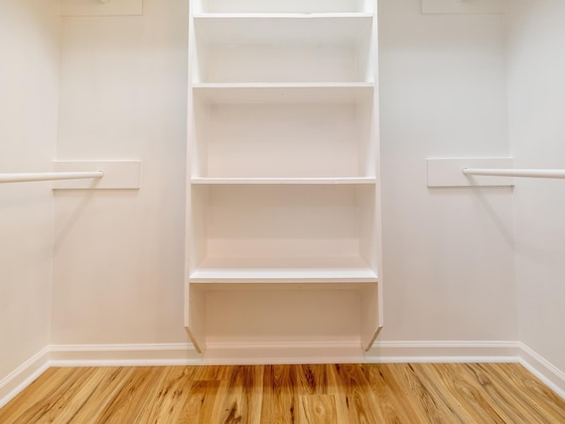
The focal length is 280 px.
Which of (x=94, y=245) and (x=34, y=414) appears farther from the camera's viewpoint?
(x=94, y=245)

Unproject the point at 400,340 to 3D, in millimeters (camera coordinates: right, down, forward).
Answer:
(602, 652, 1424)

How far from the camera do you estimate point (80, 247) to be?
144 cm

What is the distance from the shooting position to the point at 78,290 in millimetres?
1440

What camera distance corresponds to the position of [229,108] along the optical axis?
1.47 metres

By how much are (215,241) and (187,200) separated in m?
0.34

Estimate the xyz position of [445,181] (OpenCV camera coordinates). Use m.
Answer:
(0.83, -0.16, 1.42)

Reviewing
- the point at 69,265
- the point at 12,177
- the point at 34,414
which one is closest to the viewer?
the point at 12,177

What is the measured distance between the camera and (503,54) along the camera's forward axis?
1.44m

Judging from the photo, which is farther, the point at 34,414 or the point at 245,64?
the point at 245,64

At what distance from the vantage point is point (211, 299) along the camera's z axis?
1461 millimetres

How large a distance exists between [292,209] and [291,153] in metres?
0.29

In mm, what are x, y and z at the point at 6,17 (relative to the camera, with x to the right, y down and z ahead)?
(-1131, -798, 1191)

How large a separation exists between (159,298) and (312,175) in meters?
1.00

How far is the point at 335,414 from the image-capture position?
1.07 metres

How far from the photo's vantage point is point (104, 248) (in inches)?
56.8

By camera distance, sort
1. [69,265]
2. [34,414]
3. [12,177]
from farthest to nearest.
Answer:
[69,265], [34,414], [12,177]

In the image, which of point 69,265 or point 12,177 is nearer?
point 12,177

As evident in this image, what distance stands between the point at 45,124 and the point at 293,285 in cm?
143

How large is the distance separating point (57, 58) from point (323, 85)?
136 centimetres

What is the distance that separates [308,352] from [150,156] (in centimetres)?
128

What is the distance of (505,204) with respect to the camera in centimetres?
140

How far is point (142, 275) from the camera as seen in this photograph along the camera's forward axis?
145cm
